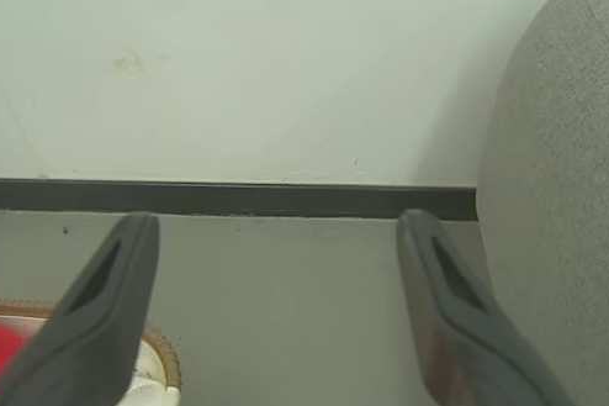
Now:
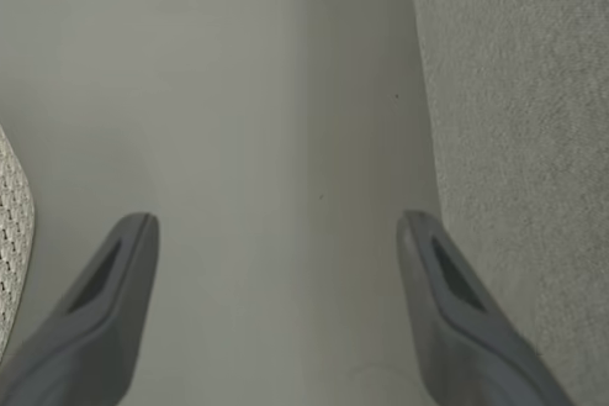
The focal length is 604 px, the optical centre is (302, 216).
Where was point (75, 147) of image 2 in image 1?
out of view
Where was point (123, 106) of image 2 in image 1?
[253, 373]
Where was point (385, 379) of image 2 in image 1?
out of view
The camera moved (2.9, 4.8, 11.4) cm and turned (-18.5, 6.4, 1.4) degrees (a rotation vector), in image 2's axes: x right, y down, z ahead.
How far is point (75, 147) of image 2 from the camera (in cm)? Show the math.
Same point in image 1: out of view, so can't triangulate
Estimated depth ≈ 45.6 cm
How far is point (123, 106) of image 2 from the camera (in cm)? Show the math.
Same point in image 1: (253, 373)
Lens distortion: small
Without the rotation = (253, 373) rotated by (18.5, -6.4, -1.4) degrees = (188, 177)
Parallax in y = 177 - 106 = 71 px
Pixels from centre = 177 - 216 = -39 px
Depth = (focal length × move down - pixels from centre × move ahead) / parallax = (604 × 4.8 - (-39) × 11.4) / 71 = (2899.2 - (-444.6)) / 71 = 3343.8 / 71 = 47.1 cm
